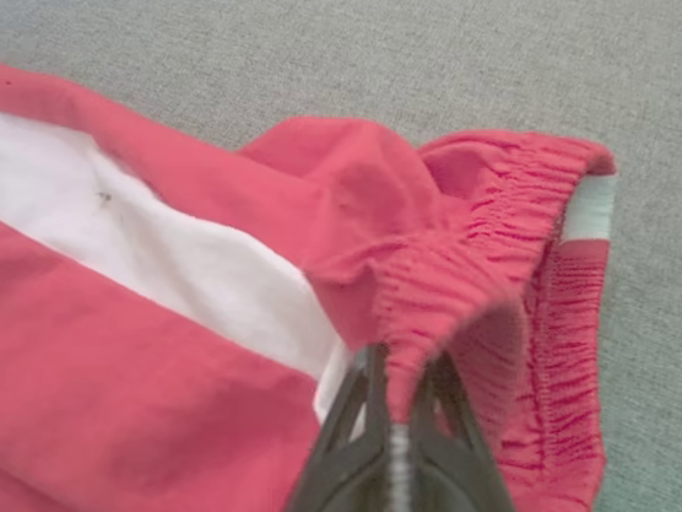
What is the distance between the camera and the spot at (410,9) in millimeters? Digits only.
261
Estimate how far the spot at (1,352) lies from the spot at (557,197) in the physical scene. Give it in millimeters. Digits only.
139
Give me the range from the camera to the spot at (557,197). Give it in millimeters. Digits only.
152
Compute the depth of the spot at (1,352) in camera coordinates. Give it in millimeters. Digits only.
143
